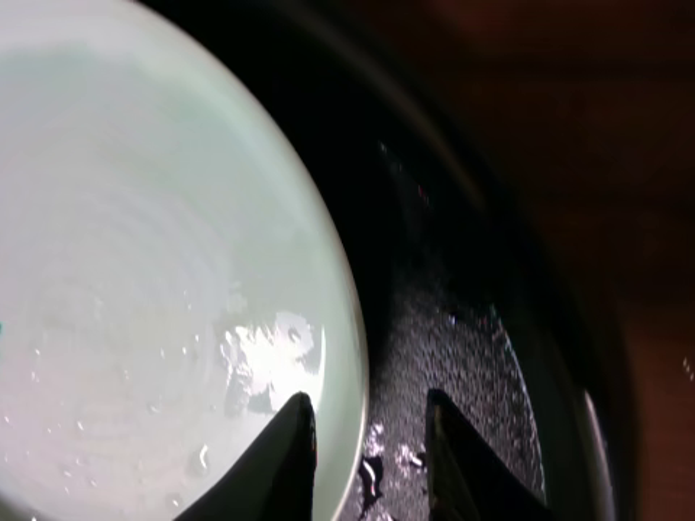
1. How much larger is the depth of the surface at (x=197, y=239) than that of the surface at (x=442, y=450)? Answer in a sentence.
It's 6.0 centimeters deeper.
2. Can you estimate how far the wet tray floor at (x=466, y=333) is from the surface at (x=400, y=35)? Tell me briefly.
Straight line: 7.7 centimeters.
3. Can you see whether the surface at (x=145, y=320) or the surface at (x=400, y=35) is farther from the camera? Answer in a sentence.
The surface at (x=145, y=320) is further.
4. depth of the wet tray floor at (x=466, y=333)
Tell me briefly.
About 12.3 centimeters from the camera.
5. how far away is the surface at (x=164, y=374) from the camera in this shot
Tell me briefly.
14.2 centimeters, roughly.
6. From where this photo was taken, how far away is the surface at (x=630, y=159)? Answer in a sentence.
The surface at (x=630, y=159) sits about 11.0 centimeters away.
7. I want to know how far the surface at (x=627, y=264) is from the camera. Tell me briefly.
Maybe 11.4 centimeters.
